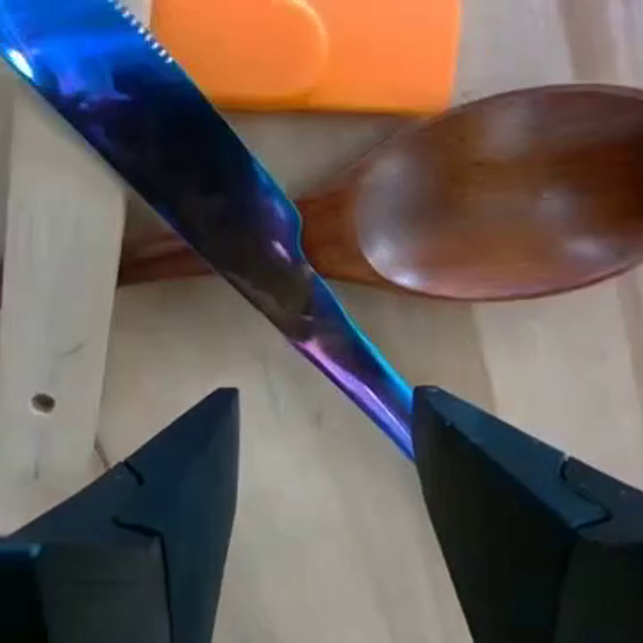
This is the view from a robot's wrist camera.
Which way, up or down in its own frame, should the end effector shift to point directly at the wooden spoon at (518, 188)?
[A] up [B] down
[A] up
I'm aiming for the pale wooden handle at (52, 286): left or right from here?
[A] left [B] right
[A] left
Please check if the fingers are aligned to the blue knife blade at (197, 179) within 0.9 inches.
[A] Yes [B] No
[B] No
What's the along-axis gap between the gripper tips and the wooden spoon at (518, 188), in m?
0.017 metres
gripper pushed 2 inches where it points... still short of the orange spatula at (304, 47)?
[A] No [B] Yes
[A] No
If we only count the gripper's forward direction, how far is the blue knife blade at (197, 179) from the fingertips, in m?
0.016 metres
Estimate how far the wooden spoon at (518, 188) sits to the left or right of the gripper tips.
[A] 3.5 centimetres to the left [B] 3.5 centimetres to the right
[B] 3.5 centimetres to the right
